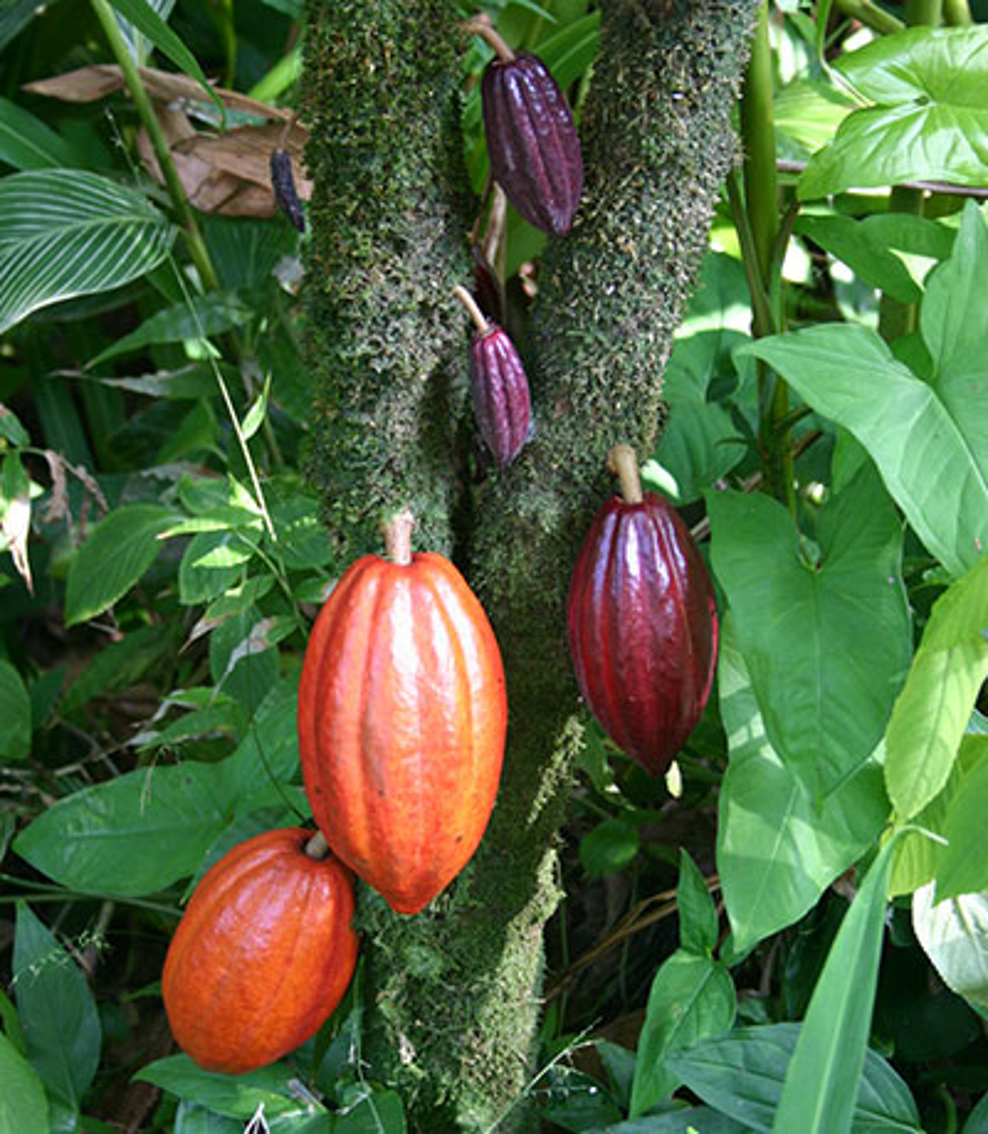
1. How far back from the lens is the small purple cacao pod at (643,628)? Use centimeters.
It's 88.0 cm away.
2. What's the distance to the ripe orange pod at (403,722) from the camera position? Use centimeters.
Around 84.5 cm.
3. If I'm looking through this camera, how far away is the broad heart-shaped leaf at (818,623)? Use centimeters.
89.6 cm.
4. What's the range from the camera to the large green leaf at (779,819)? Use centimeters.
That's 92.0 cm.
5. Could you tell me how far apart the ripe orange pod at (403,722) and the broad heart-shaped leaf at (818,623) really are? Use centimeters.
My estimate is 21.0 cm.
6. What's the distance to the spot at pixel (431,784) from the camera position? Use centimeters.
It's 85.2 cm away.
